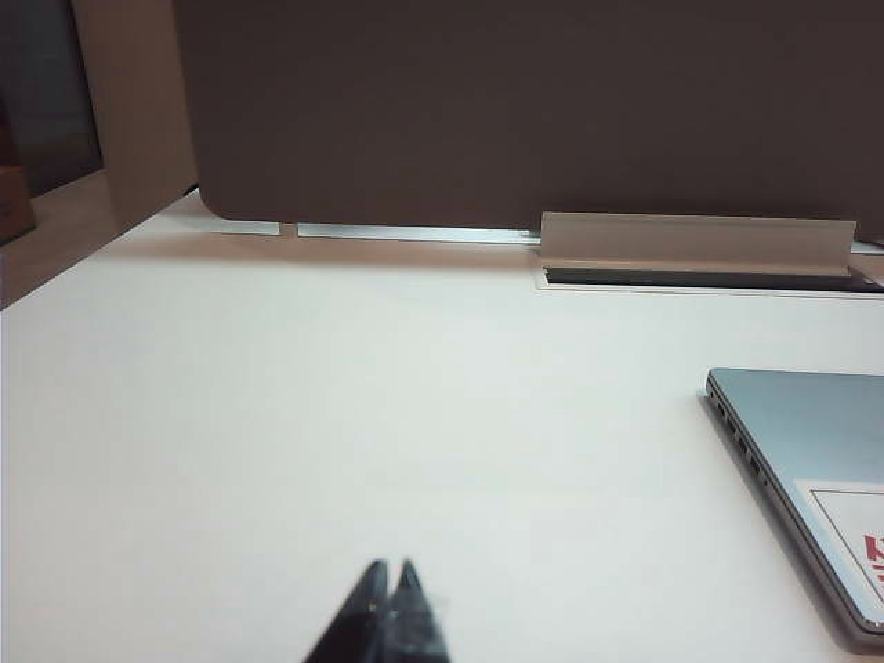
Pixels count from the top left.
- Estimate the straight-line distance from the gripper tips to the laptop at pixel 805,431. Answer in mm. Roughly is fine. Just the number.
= 381
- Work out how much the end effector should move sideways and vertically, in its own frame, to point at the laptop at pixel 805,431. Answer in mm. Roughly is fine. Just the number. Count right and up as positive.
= 228, -167
